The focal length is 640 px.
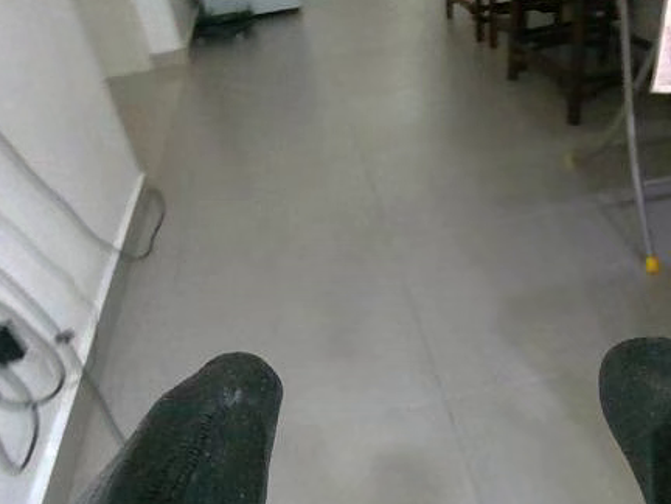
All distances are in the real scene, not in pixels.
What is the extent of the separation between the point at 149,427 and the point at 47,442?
104.9 cm

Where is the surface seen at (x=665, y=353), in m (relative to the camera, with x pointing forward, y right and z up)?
(0.083, 0.046, -0.014)

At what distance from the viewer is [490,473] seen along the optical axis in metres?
0.917

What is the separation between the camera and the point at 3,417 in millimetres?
905

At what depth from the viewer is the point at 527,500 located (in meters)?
0.871

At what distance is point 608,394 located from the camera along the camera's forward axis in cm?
9.5

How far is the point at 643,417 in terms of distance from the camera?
0.081 meters

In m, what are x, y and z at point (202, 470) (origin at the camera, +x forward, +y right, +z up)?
(0.070, -0.015, -0.024)

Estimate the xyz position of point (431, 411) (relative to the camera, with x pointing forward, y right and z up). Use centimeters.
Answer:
(103.4, 16.0, -26.7)

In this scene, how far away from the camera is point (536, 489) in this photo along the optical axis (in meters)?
0.881

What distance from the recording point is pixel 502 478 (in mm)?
908

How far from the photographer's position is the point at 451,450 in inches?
37.93

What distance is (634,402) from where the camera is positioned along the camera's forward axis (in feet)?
0.276
